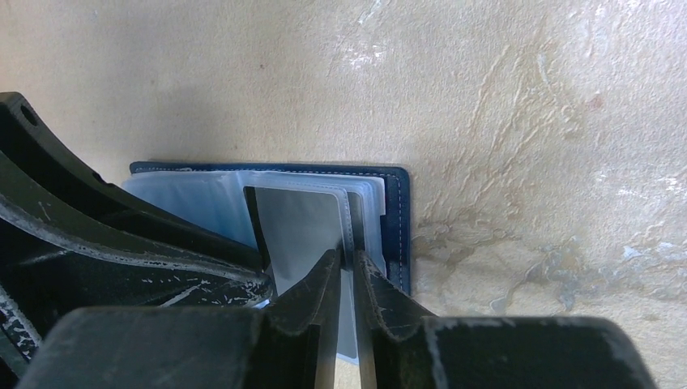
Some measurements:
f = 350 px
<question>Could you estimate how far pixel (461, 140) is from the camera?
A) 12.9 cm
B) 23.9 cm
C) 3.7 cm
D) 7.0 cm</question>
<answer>A)</answer>
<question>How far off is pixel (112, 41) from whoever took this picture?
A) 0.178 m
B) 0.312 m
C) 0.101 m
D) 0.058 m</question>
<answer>A)</answer>
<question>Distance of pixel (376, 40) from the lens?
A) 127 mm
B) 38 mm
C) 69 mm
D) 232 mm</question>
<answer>A)</answer>
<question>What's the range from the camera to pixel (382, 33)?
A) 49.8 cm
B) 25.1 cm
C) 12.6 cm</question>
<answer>C)</answer>
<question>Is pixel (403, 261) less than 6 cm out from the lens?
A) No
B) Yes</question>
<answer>A)</answer>
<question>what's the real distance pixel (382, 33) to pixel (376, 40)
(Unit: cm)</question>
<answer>0.3 cm.</answer>
